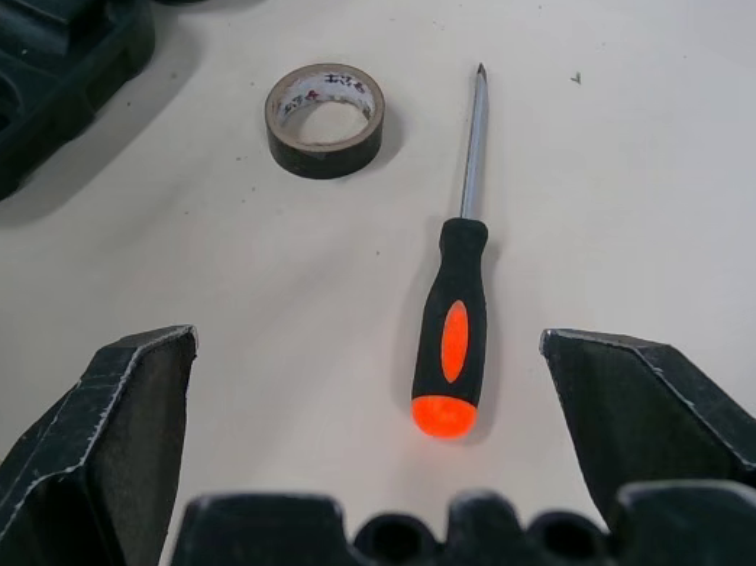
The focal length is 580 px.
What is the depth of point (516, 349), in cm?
21.1
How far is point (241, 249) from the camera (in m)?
0.230
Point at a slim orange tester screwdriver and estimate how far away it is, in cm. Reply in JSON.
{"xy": [451, 349], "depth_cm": 19.9}
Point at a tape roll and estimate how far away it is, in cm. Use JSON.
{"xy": [316, 84], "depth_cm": 25.8}
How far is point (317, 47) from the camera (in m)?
0.279
